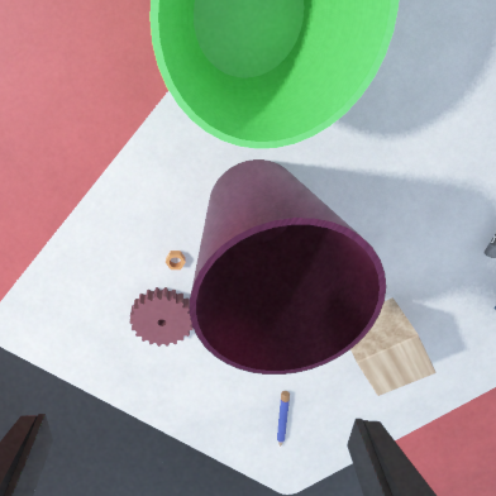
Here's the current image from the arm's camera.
How far do the fingertips need to slide left or right to match up with the cube seen at <392, 352>?
5.5 inches to the right
What advance is still needed to bring the fingertips level with the pen seen at <282, 416>?
7.6 inches
how far is the gear seen at <161, 316> away from the gripper tips
8.1 inches
Could you work out how far sideways the hand needs to shift to line up with the pen seen at <282, 416>?
3.1 inches to the right
Which way to the cup seen at <280, 275> from the tool tip, left or right?
right
How close are the fingertips to the nut seen at <176, 254>, distance-wise?
7.5 inches
